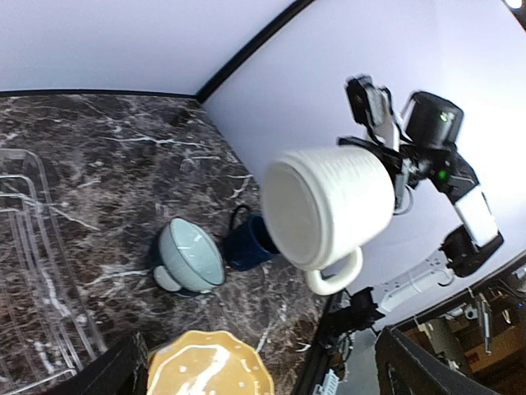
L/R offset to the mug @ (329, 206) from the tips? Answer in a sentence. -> To line the gripper up with the mug @ (329, 206), it needs to move 0.050 m to the right.
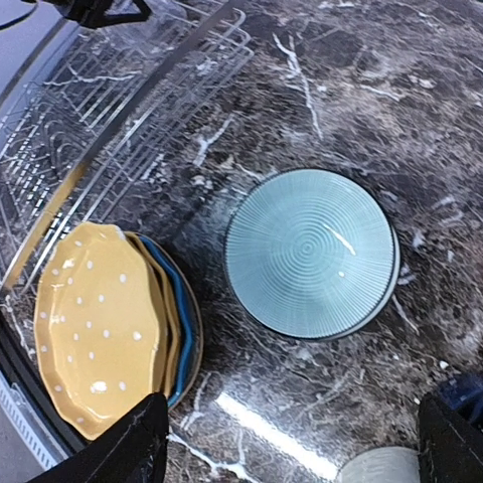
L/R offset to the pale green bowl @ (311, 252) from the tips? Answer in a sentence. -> To line the gripper up with the pale green bowl @ (311, 252), it needs to move 0.013 m to the right.
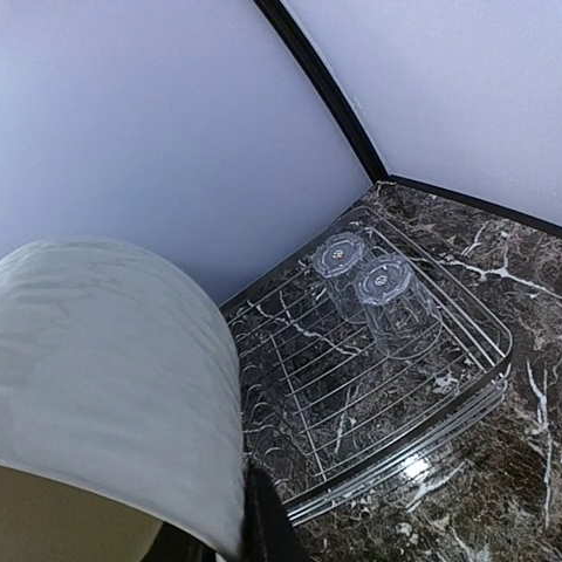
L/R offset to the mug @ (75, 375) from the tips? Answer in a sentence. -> To line the gripper up with the mug @ (75, 375), it needs to move 0.026 m to the left.
